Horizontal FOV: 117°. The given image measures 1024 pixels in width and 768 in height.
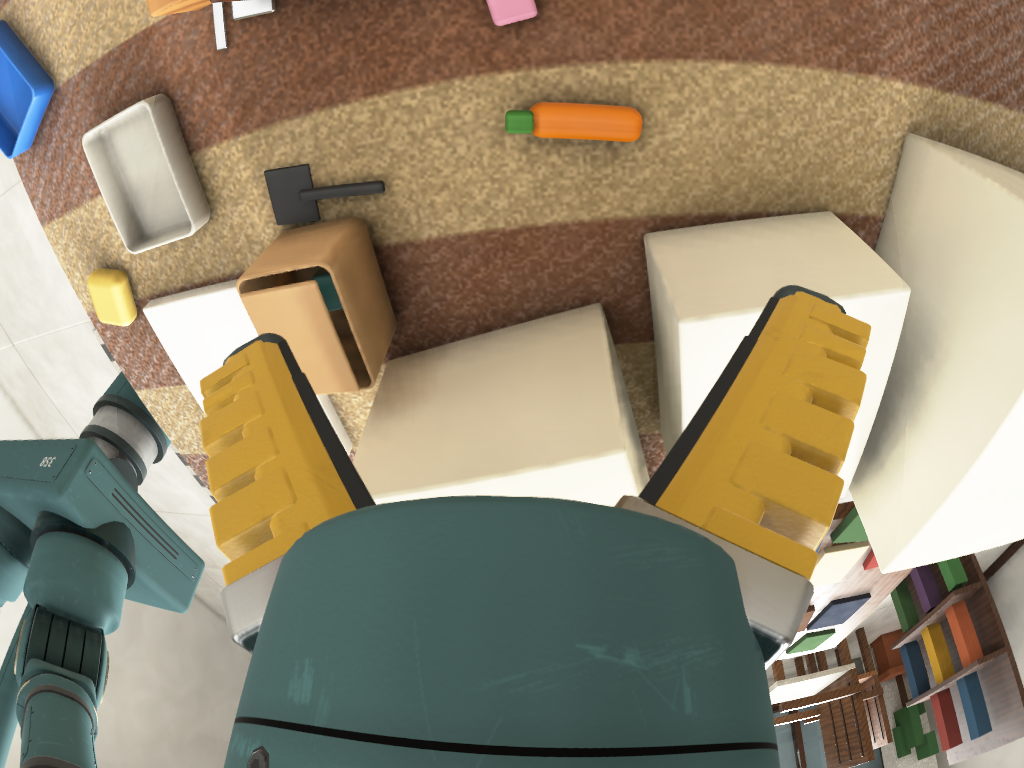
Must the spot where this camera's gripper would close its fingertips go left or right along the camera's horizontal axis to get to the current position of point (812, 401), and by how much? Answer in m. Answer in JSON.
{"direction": "right", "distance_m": 0.048}

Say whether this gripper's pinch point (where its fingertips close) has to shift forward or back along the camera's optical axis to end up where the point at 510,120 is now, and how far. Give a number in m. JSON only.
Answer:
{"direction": "forward", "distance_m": 0.169}

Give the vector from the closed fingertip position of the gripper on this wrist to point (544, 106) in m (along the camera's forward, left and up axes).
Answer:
(0.167, -0.018, 0.170)

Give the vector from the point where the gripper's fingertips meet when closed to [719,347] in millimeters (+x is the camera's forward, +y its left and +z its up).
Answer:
(161, -119, 15)

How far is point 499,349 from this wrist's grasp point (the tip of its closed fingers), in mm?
283

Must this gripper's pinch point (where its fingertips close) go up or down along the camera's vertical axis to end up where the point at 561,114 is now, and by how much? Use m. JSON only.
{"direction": "up", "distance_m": 0.164}

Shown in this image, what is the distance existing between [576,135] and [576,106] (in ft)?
0.064

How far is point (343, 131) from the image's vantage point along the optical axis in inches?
12.37

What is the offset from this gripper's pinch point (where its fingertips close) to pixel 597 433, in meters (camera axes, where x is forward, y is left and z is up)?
(0.180, -0.048, -0.036)

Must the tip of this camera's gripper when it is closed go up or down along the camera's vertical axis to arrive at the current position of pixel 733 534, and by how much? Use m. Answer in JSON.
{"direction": "down", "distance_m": 0.025}

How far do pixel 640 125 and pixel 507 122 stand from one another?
3.38 inches

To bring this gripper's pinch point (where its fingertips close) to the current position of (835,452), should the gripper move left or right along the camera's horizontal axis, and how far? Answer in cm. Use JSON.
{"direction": "right", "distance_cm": 4.5}

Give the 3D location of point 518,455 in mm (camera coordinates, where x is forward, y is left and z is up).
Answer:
(308, -4, -44)

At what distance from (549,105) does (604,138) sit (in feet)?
0.136

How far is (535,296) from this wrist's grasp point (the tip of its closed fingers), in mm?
291

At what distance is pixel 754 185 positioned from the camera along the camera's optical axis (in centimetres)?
32.4

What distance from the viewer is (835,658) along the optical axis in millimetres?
3646

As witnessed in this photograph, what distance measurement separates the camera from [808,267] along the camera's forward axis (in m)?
0.278

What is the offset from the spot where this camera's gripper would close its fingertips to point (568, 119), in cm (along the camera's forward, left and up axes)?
(16.9, -3.3, 16.1)

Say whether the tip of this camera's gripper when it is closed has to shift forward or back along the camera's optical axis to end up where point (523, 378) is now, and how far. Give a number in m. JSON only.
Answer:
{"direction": "forward", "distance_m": 0.244}
